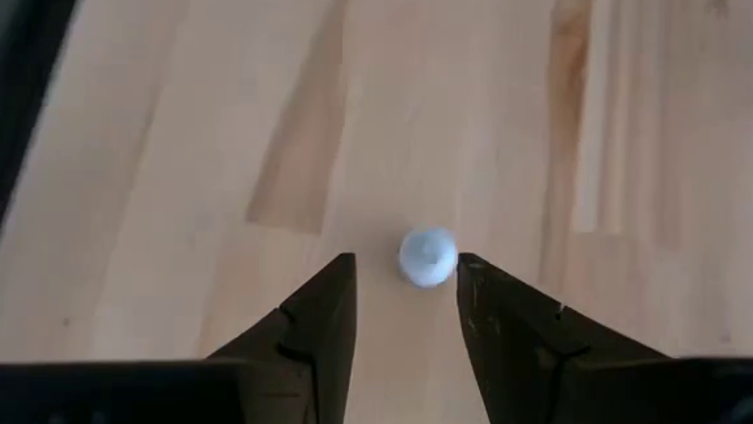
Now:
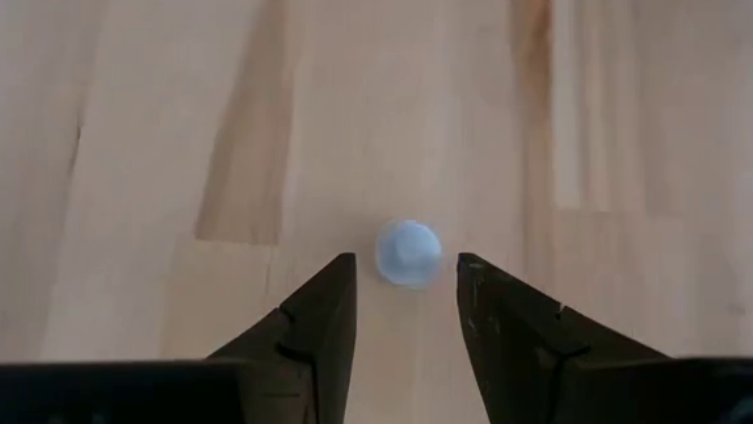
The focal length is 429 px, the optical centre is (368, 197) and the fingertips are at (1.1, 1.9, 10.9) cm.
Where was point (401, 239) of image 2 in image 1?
[427, 242]
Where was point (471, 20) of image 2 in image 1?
[513, 52]
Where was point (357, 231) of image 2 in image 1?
[389, 231]
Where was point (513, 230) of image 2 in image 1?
[532, 247]
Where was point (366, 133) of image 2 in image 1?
[407, 142]
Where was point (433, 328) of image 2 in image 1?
[447, 328]
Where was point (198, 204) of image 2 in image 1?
[251, 192]
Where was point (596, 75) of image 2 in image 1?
[622, 116]
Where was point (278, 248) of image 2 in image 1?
[320, 238]
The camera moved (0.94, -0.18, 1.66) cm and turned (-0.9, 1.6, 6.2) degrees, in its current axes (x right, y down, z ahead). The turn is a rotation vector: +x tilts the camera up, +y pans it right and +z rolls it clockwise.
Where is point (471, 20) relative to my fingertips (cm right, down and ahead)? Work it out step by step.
Match in image 1: (513, 52)
Lens distortion: small
Without the rotation = (513, 52) rotated by (0.9, -1.6, -6.2) degrees = (484, 32)
Shift in x = 484 - 471 = 13 px
Pixels from centre = 484 - 368 = 116 px
Depth = (focal length * move right - pixels from centre * move ahead) / shift = (429 * 0.94 - 116 * 1.66) / 13 = (403.26 - 192.56) / 13 = 210.7 / 13 = 16.2 cm
Right of the camera = (x - centre x) * depth / focal length = (471 - 368) * 16.2 / 429 = 3.9 cm
Down from the camera = (y - centre y) * depth / focal length = (20 - 197) * 16.2 / 429 = -6.7 cm
From the fingertips = (right, down, depth) - fingertips = (3.9, -6.7, 16.2) - (1.1, 1.9, 10.9) = (2.8, -8.6, 5.3) cm
Would the fingertips close on that exact spot? no
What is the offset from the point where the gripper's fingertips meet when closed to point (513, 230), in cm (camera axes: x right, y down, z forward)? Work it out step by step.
Match in image 1: (532, 247)
Lens distortion: small
Without the rotation = (532, 247) rotated by (0.9, -1.6, -6.2) degrees = (522, 223)
Shift in x = 522 - 513 = 9 px, too small to triangulate
Depth by eye: about 14.5 cm
Right of the camera = (x - centre x) * depth / focal length = (513 - 368) * 14.5 / 429 = 4.9 cm
Down from the camera = (y - centre y) * depth / focal length = (230 - 197) * 14.5 / 429 = 1.1 cm
From the fingertips = (right, down, depth) - fingertips = (4.9, 1.1, 14.5) - (1.1, 1.9, 10.9) = (3.8, -0.8, 3.6) cm
Would the fingertips close on that exact spot? no
